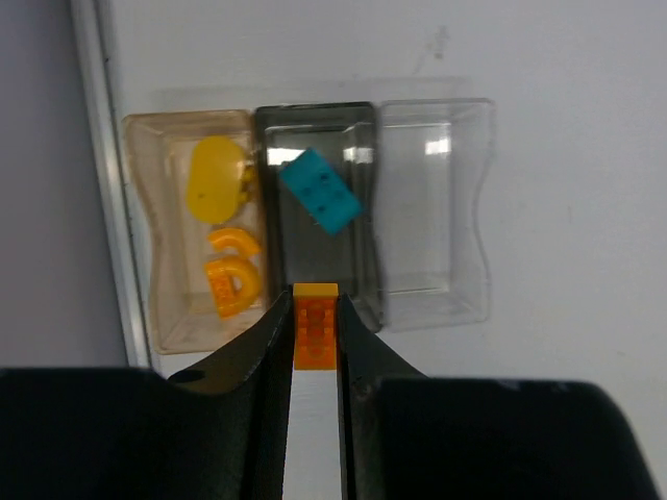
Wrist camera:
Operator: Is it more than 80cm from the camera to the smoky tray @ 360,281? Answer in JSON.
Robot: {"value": false}
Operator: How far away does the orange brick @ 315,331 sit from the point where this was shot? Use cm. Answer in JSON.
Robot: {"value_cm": 14.3}
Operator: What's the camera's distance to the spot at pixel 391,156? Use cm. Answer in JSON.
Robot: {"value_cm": 33.7}
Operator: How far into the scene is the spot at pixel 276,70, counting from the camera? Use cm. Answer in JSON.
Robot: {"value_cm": 31.6}
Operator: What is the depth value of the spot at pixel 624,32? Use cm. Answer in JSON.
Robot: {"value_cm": 33.7}
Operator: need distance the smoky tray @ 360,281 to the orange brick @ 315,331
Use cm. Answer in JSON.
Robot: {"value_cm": 21.1}
